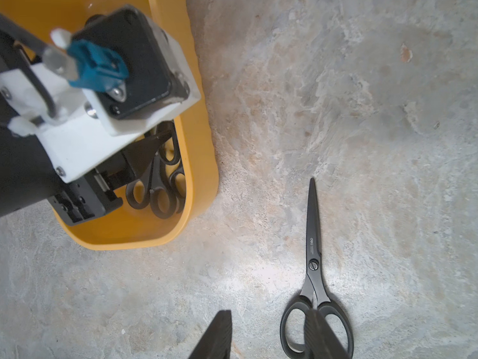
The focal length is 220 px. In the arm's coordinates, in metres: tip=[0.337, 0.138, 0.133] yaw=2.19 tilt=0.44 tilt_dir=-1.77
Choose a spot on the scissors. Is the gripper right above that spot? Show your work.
Scissors: pixel (329, 307)
Where the gripper would land: (307, 233)
Error right in the image ≈ 0.023 m
Error up in the image ≈ -0.064 m
Image right, in the arm's axes = (cos(yaw), sin(yaw)) = (cos(2.19), sin(2.19)) = (-0.580, 0.814)
Image up, in the arm's axes = (-sin(yaw), cos(yaw)) = (-0.814, -0.580)
Move = error right × image right + error up × image up = 0.023 × (-0.580, 0.814) + (-0.064) × (-0.814, -0.580) = (0.039, 0.056) m
Goal = tip + move = (0.337, 0.138) + (0.039, 0.056) = (0.376, 0.194) m
Length of the move = √(0.039² + 0.056²) = 0.068 m
Lined up (within 0.02 m)? 0.068 ≥ 0.02, so no
